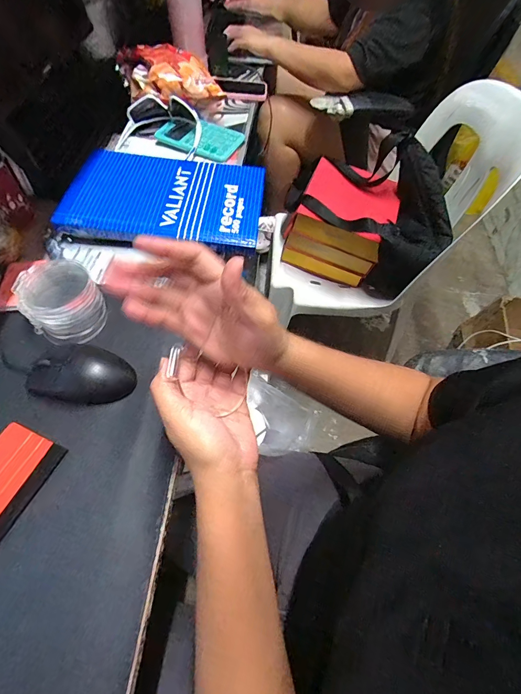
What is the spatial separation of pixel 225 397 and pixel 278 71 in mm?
965

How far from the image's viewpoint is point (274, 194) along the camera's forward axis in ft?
3.566

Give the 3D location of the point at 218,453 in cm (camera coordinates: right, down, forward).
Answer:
(-3.1, 8.0, 27.5)

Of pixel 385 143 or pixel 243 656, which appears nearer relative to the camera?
pixel 243 656

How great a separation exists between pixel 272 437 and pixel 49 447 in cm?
42.1

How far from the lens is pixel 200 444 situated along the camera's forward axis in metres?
0.276

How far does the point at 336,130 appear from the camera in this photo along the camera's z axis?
93.1 cm

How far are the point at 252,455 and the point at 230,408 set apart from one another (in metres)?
0.049

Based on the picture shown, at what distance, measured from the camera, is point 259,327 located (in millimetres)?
273

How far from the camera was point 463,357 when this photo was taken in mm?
486

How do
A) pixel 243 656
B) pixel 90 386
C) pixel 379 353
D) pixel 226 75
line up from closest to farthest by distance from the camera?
pixel 243 656
pixel 90 386
pixel 226 75
pixel 379 353

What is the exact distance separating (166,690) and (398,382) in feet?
1.627

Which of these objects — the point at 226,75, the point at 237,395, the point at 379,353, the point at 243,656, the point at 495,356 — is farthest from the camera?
the point at 379,353

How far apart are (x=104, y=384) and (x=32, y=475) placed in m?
0.105

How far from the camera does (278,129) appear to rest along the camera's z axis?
0.947m

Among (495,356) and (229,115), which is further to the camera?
(229,115)

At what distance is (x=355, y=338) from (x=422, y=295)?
1.003 feet

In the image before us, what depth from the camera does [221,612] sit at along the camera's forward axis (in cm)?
25.7

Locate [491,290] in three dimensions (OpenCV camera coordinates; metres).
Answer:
(0.948, -0.235, 1.416)

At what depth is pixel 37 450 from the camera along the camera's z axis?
1.201 ft

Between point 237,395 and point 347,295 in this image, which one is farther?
point 347,295

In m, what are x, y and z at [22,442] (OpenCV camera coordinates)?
(-0.238, 0.094, 0.368)

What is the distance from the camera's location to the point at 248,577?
272 mm
